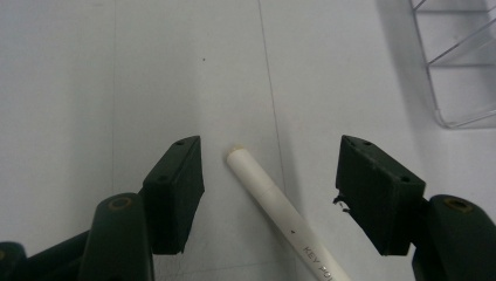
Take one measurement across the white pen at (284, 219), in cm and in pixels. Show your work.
Real size: about 1.3 cm
Opposite edges: (276, 226), (296, 210)
Apparent size = sqrt((296 - 276)^2 + (226 - 210)^2) = 26 px
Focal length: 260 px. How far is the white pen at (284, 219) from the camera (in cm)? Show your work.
Depth = focal length * real size / apparent size = 260 * 1.3 / 26 = 13.0 cm
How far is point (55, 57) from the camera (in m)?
0.148
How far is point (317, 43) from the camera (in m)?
0.163
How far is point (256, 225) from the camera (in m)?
0.136
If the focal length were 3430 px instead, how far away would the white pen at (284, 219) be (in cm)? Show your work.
Depth = focal length * real size / apparent size = 3430 * 1.3 / 26 = 171.5 cm
